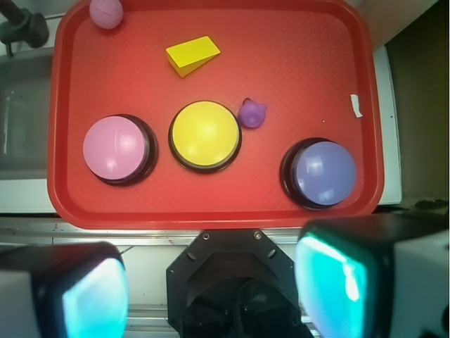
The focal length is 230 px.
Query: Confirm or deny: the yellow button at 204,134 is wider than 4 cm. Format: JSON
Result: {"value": true}
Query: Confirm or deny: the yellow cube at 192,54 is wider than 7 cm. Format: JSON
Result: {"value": false}
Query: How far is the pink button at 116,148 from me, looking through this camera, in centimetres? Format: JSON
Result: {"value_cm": 25}
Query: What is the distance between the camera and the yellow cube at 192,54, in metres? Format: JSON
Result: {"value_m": 0.27}
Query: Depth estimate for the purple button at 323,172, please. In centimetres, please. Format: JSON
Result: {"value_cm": 25}
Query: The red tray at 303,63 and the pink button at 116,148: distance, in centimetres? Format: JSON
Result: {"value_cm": 25}
